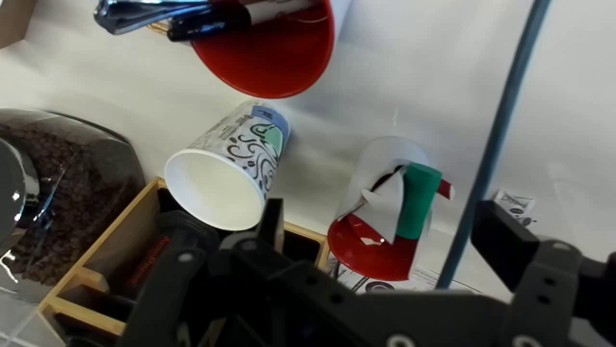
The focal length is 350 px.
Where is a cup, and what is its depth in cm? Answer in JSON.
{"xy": [221, 171], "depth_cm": 28.2}
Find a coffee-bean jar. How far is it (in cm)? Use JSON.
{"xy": [71, 175], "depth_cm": 36.8}
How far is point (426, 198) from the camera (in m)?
0.266
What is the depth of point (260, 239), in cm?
11.9
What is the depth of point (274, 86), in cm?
22.1
